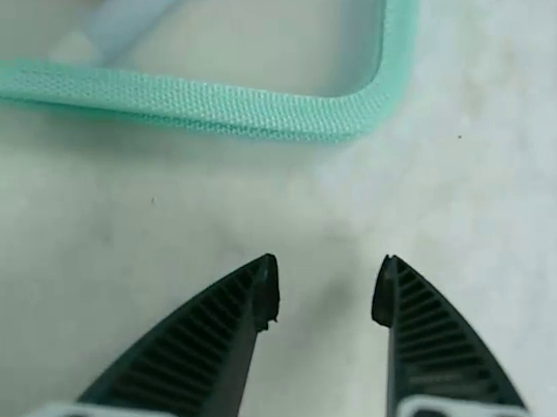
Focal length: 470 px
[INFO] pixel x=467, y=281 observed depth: 0.170 m
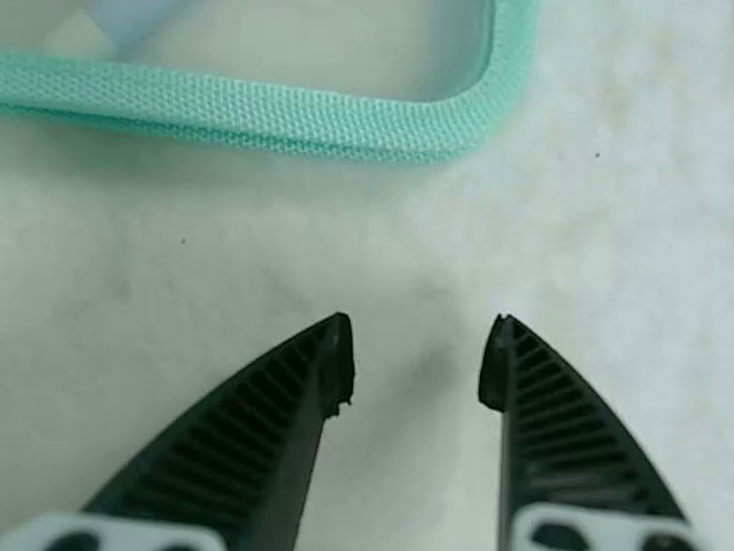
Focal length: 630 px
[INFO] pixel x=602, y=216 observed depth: 0.173 m
